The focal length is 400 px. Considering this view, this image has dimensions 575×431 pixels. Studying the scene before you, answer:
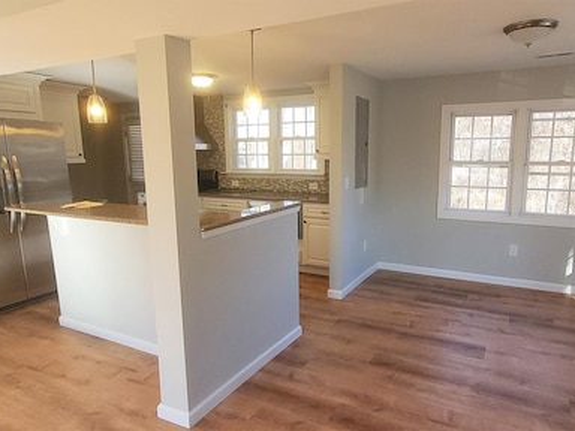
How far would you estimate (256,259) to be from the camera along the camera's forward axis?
8.51 feet

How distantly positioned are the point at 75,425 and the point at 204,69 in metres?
2.96

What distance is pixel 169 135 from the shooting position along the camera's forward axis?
1.89 m

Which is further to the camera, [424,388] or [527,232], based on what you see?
[527,232]

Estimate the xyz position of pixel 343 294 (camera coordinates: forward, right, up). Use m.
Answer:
(3.87, 0.56, -0.76)

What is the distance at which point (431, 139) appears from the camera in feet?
13.6

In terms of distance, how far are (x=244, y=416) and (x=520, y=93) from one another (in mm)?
3618

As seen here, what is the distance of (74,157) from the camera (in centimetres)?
487

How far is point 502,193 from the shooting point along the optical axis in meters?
3.95

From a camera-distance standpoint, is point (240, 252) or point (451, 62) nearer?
point (240, 252)

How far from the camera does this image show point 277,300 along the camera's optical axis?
2844 mm

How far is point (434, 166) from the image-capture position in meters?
4.17

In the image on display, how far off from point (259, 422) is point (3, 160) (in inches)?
121

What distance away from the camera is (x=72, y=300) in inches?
132

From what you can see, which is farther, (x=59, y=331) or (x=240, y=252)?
(x=59, y=331)

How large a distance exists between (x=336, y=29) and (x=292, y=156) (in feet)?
8.53

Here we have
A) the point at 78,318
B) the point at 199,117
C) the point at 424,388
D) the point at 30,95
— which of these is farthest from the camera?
the point at 199,117

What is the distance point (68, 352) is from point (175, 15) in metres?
2.48

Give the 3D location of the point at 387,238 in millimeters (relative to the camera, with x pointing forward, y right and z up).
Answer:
(4590, 1172, -269)

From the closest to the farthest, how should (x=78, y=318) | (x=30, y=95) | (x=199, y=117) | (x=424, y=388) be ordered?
(x=424, y=388)
(x=78, y=318)
(x=30, y=95)
(x=199, y=117)

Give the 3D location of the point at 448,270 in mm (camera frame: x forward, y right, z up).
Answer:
(4282, 1781, -600)

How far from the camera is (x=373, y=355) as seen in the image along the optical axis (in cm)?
275

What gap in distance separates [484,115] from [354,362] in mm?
2792
